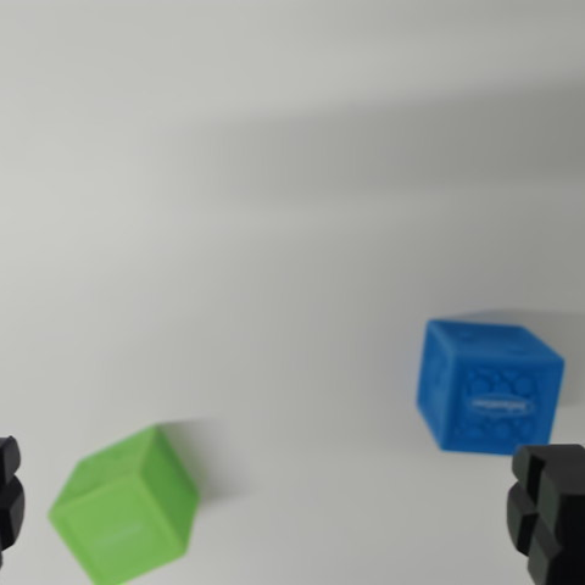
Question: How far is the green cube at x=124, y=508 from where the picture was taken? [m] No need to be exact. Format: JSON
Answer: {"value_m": 0.32}

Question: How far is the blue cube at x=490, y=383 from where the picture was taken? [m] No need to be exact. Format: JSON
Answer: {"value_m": 0.30}

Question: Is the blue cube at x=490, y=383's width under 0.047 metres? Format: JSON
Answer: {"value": false}

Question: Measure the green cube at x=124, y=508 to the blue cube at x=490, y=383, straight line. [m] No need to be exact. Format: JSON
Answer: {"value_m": 0.19}

